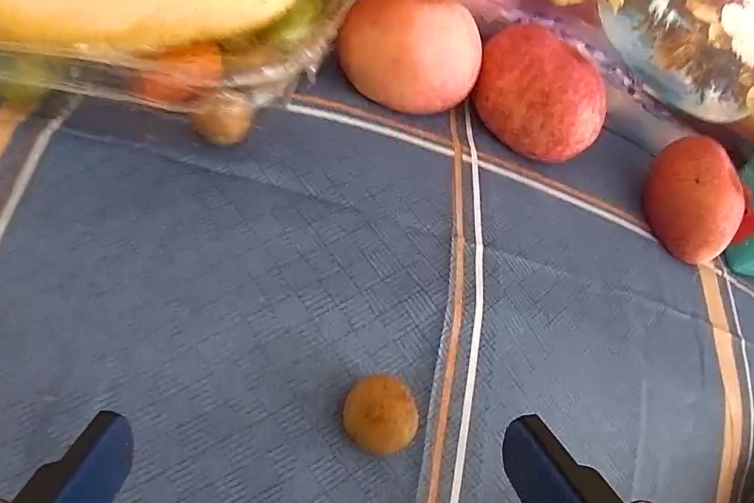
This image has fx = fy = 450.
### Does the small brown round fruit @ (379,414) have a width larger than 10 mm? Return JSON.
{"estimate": true}

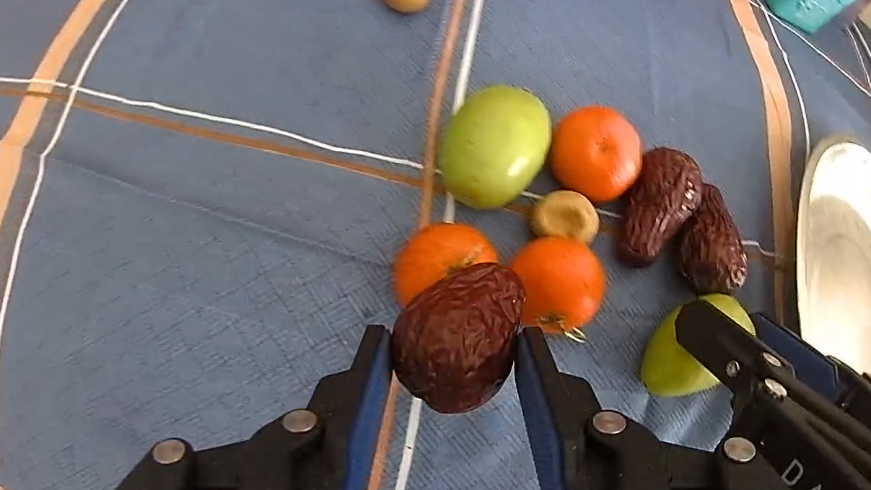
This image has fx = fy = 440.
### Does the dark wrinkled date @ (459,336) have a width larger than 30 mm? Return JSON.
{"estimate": true}

